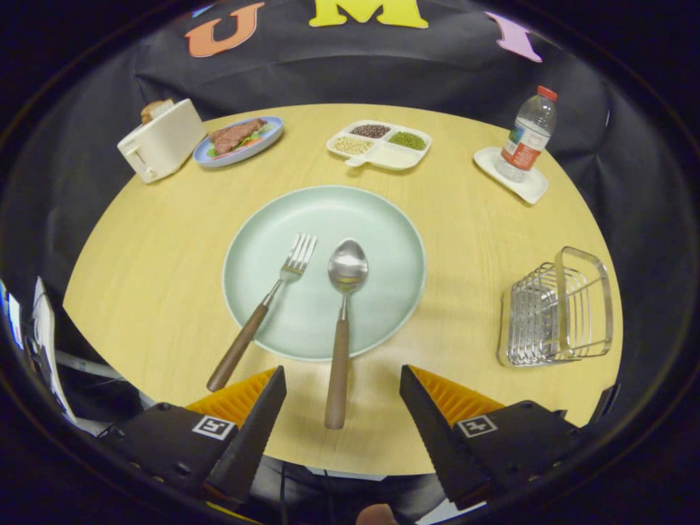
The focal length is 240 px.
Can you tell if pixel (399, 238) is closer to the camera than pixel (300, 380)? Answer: No.
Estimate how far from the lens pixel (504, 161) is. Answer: 305 millimetres.
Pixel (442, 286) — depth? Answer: 230 millimetres.
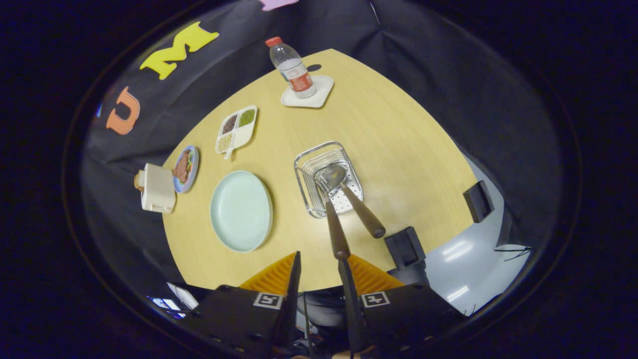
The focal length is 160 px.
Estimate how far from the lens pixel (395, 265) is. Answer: 231 millimetres.
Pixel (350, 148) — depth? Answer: 309 millimetres.
